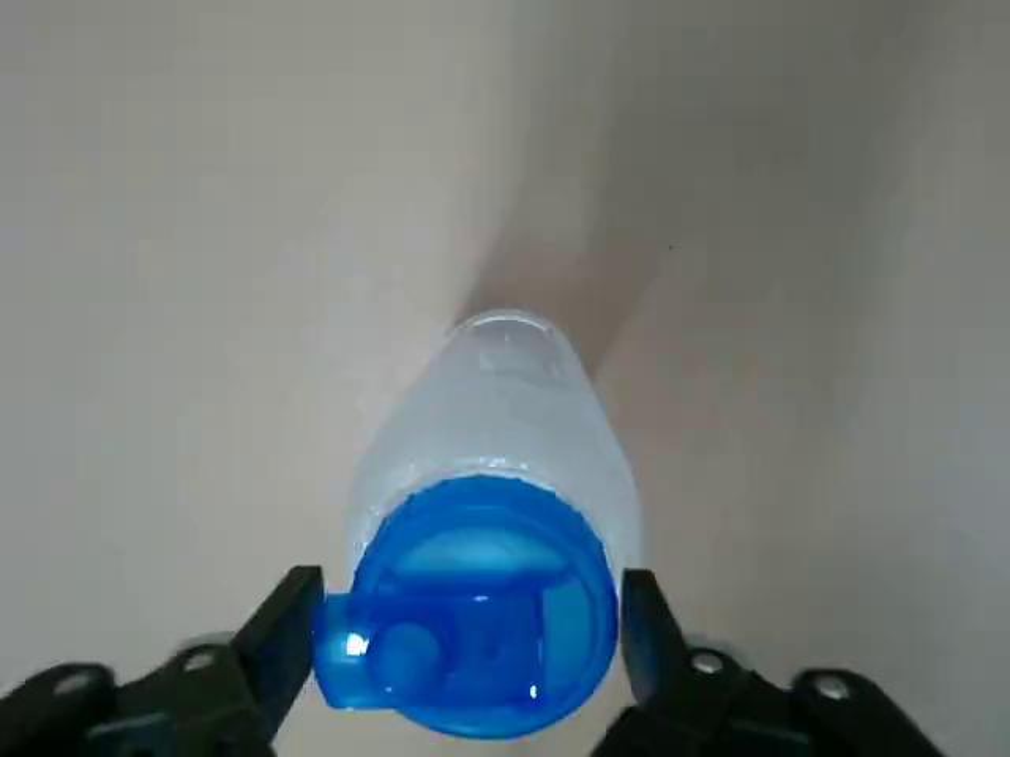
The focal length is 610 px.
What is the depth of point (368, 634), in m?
0.127
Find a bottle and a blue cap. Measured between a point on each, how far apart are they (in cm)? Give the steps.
Bottle: at (496, 524), depth ≈ 13.2 cm
Blue cap: at (475, 623), depth ≈ 13.0 cm
Offset in the image plane ≈ 2.1 cm
Depth offset = 13.2 − 13.0 = 0.2 cm
Straight-line distance = √(offset in the image plane² + depth offset²) = √(2.1² + 0.2²) = 2.1 cm
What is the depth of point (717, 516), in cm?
39.0
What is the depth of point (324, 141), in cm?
34.0
